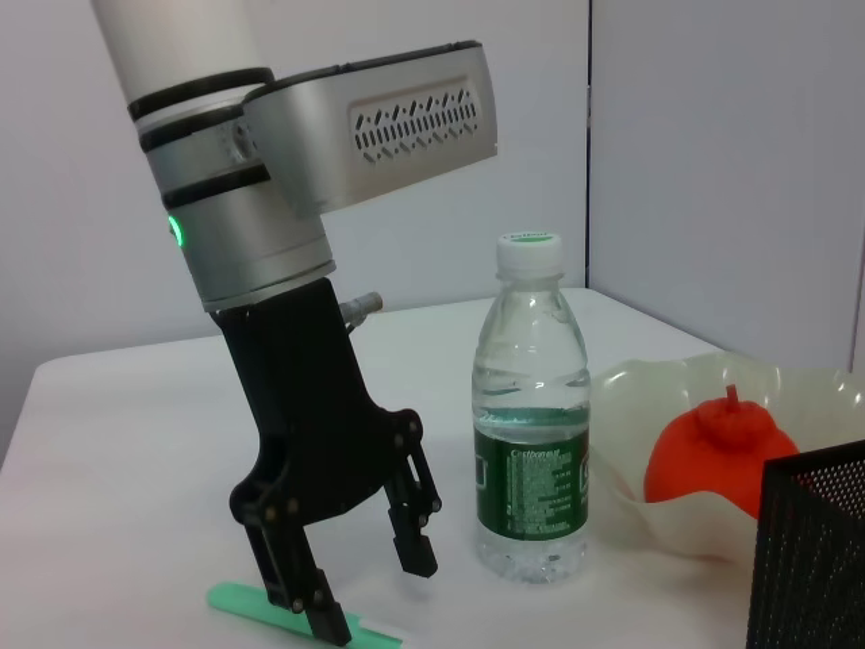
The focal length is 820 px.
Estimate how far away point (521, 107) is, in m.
0.88
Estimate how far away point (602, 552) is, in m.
0.45
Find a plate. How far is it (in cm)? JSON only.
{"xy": [676, 392], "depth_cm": 55.6}
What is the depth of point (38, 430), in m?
0.63
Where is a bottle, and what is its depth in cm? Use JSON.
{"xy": [530, 407], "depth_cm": 39.3}
